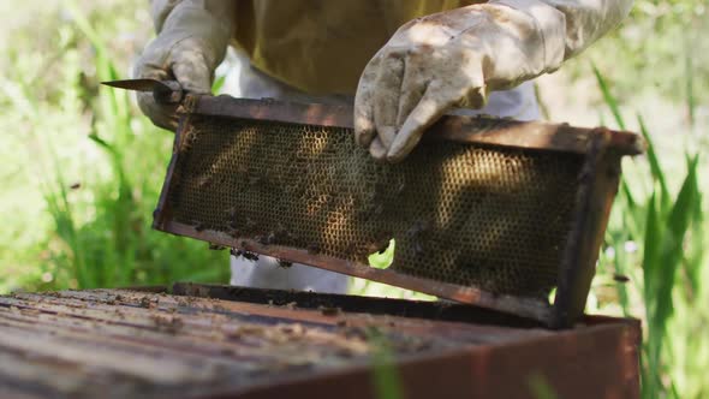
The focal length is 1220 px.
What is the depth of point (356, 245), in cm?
150.5
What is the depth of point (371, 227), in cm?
149.5
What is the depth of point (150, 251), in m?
2.499
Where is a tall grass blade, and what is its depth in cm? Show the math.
Position in the image: (608, 97)
Edge pixels: (591, 63), (624, 127)
Apparent size = sqrt((624 - 591)**2 + (127 - 63)**2) = 72 px
True size ~ 10.0 cm
Distance from the camera = focal length * true size / apparent size = 1220 * 10.0 / 72 = 169.4 cm
